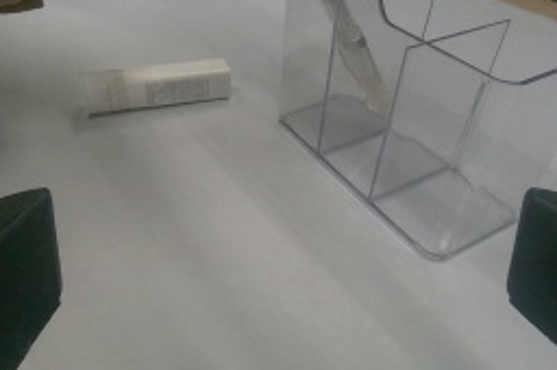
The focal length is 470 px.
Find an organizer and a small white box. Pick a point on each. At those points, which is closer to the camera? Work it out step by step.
Organizer: pixel (471, 77), depth ≈ 15.3 cm
Small white box: pixel (157, 85), depth ≈ 27.9 cm
Comparison: 15.3 < 27.9
Closer to the camera: organizer
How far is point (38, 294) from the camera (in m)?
0.078
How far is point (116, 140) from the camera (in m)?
0.265
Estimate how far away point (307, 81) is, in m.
0.238
